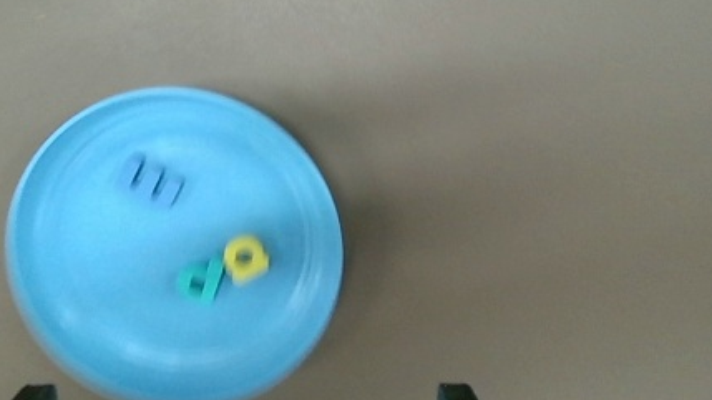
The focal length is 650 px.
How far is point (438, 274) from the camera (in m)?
0.408
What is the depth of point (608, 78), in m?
0.386
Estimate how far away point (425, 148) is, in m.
0.393
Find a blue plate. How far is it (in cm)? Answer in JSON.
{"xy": [131, 198], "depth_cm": 39.4}
